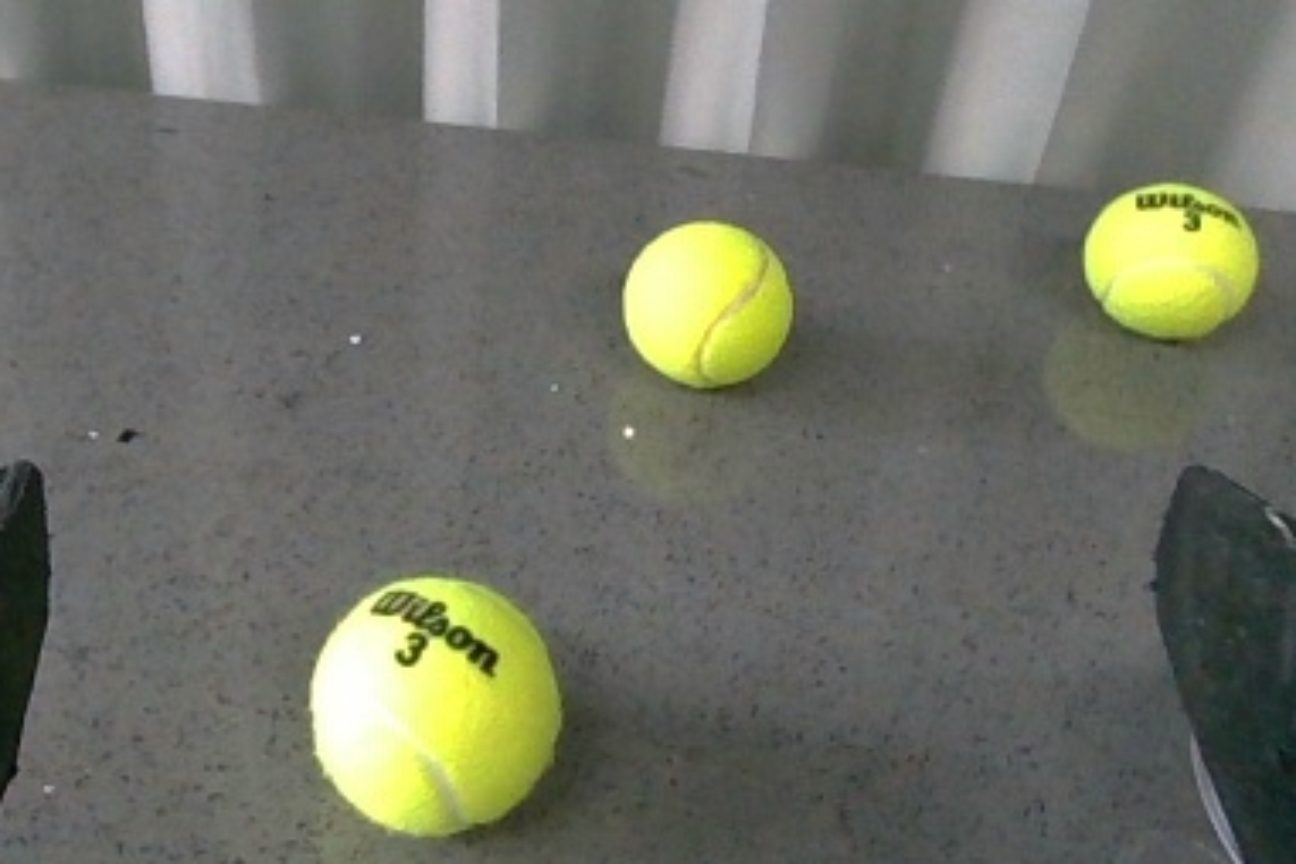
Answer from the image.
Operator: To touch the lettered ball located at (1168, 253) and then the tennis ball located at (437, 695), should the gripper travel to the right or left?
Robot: Left
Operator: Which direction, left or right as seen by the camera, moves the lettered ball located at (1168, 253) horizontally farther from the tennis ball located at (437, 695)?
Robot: Right
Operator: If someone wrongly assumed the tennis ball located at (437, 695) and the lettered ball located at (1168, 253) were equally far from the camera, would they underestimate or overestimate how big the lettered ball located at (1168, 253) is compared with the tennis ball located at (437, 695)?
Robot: Underestimate
